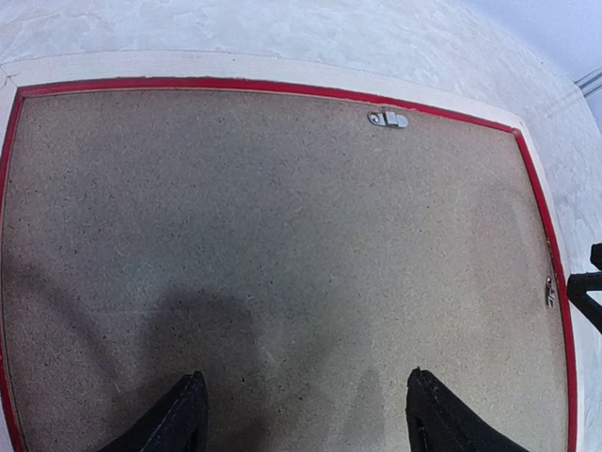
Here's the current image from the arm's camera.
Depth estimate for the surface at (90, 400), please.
83 millimeters.

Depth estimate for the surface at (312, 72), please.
152 millimeters.

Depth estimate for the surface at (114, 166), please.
108 millimeters.

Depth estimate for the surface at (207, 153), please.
123 millimeters.

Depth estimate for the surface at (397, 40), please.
212 millimeters.

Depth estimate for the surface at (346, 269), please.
130 millimeters.

